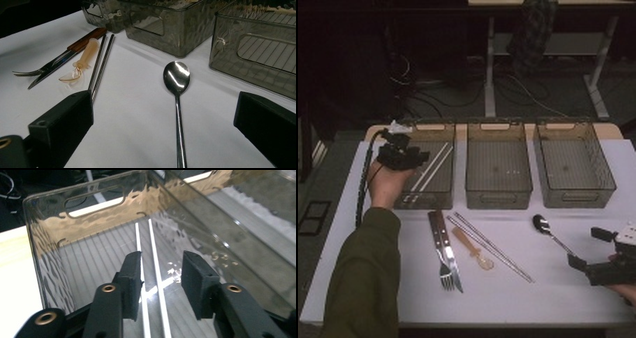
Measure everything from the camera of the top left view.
what depth is the spoon @ (178, 91) at
Use a full sentence.
The spoon @ (178, 91) has a depth from the camera of 19.3cm.

What's the distance to pixel (250, 130) from the camera position? Use a full sentence.
The distance between the lens and pixel (250, 130) is 8.1cm.

Where along the depth axis is pixel (239, 75), counting from the camera? Use a full sentence.
The camera depth at pixel (239, 75) is 19.3cm.

Report the depth difference of pixel (87, 72) with respect to pixel (250, 121). Use a full sentence.
The extra depth of pixel (87, 72) over pixel (250, 121) is 17.6cm.

Depth order question: does pixel (98, 87) come after pixel (19, 48) going away from the camera? Answer yes or no.
No.

Depth to pixel (177, 79), please. Use a full sentence.
The estimated depth of pixel (177, 79) from the camera is 20.1cm.

